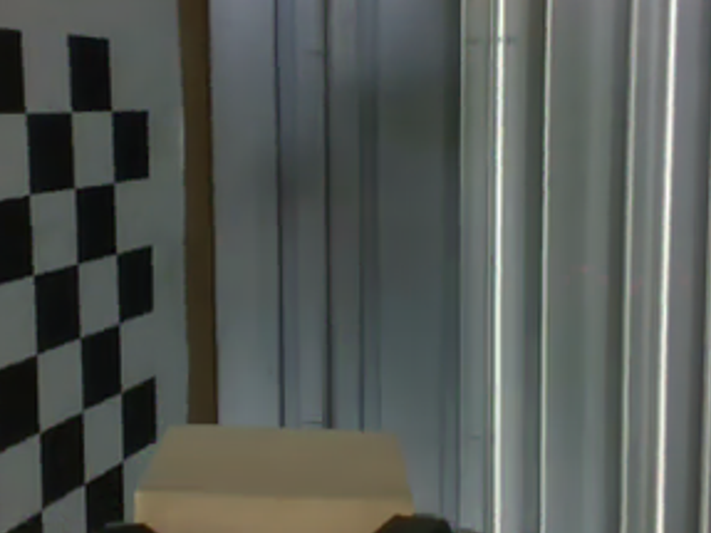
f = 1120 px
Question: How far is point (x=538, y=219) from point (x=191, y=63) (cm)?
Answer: about 18 centimeters

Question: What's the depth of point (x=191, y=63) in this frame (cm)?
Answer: about 51 centimeters

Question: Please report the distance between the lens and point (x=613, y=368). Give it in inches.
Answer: about 22 inches

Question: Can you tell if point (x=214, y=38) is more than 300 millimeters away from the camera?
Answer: yes

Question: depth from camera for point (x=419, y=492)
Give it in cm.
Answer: about 56 centimeters

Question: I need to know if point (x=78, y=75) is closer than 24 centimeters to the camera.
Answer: no

